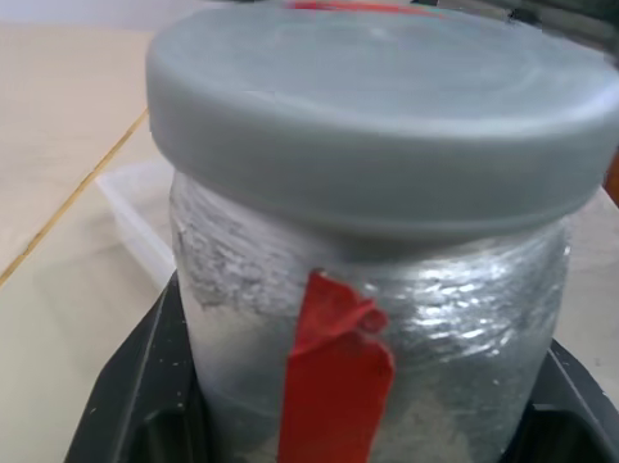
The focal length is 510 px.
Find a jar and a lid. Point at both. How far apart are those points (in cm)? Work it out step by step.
Jar: pixel (407, 154), depth ≈ 5.3 cm
Lid: pixel (344, 137), depth ≈ 5.4 cm
Gap across the image ≈ 0.7 cm
Depth gap = 5.4 − 5.3 = 0.1 cm
Straight-line distance = √(gap across the image² + depth gap²) = √(0.7² + 0.1²) = 0.7 cm
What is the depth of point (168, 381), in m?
0.062
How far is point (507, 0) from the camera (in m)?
0.096
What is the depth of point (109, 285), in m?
0.293
